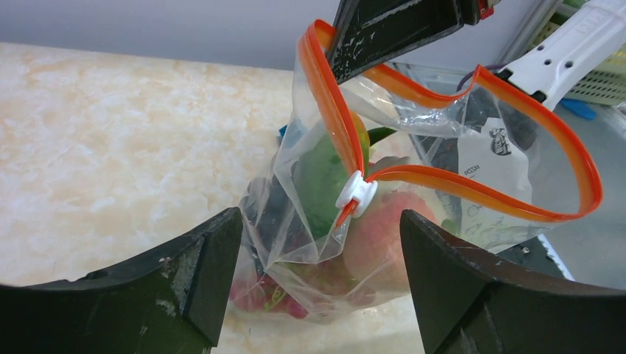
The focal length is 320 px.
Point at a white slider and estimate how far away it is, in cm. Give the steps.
Location: (356, 193)
Opposite edges: (344, 187), (370, 203)
Apparent span = √((370 − 344)² + (203 − 187)²) = 31 px
Real span ≈ 1.1 cm
Distance from the camera = focal length × real span / apparent span = 320 × 1.1 / 31 = 11.4 cm
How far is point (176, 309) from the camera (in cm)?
8.4
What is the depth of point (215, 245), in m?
0.11
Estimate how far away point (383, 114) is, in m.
0.20
